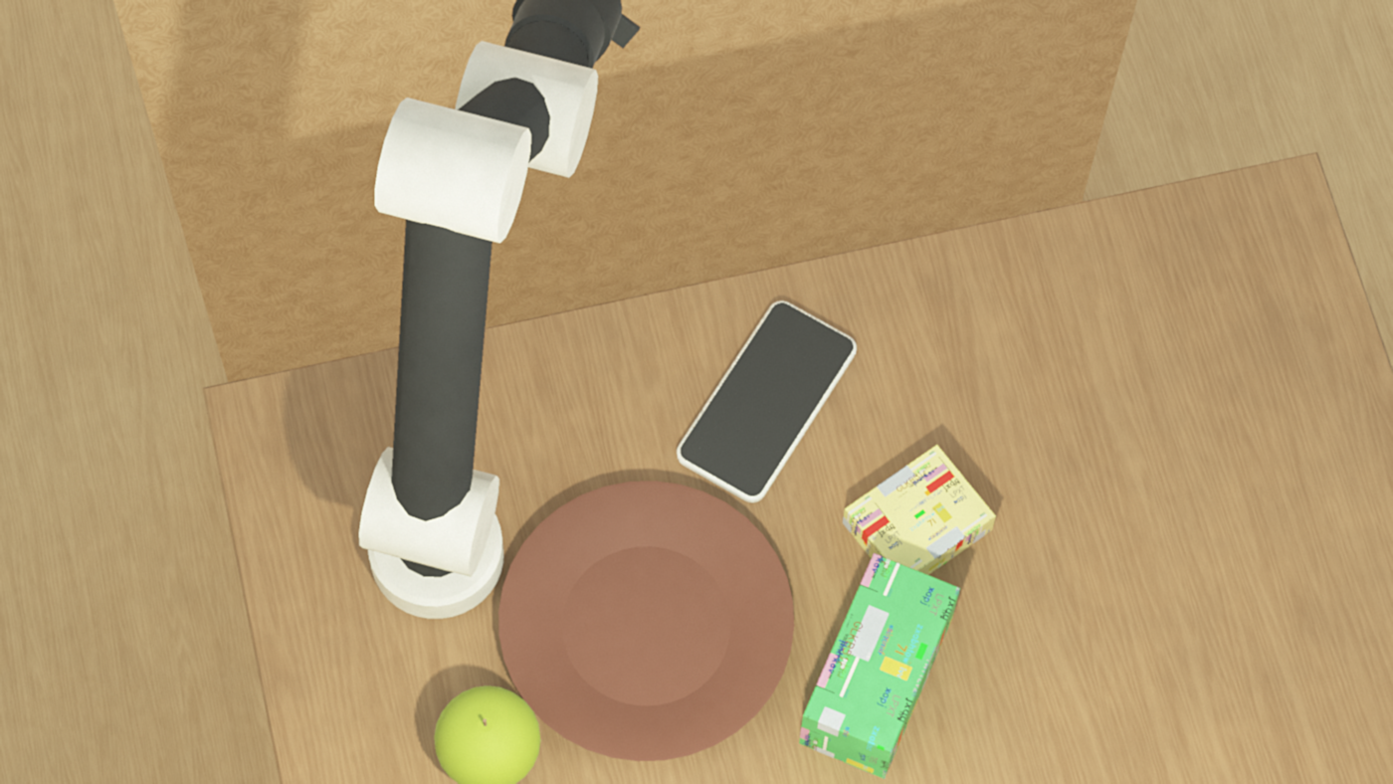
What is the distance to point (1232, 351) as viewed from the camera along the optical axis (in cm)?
245.8

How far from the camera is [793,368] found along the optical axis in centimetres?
243.9

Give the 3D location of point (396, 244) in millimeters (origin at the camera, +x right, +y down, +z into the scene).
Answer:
(-280, -138, 3090)

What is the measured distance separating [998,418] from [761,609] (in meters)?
0.23

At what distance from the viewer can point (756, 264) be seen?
3.32 metres

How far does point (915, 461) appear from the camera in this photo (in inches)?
94.01

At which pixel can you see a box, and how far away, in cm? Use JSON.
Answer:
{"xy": [920, 514], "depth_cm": 237.2}

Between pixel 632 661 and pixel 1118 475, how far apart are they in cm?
38.3

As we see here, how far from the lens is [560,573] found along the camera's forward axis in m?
2.37

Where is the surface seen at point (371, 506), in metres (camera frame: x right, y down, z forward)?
(-0.222, 0.079, 2.269)

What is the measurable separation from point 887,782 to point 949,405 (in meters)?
0.29

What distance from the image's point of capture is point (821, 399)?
7.972 ft

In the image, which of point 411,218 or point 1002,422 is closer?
point 411,218

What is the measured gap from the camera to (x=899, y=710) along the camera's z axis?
2.28 m

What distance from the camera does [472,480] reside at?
2277 mm

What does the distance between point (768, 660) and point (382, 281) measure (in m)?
0.93

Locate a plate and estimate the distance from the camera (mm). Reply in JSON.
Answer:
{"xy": [646, 621], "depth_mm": 2366}

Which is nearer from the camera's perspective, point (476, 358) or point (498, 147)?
point (498, 147)

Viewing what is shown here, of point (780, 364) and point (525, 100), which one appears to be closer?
point (525, 100)
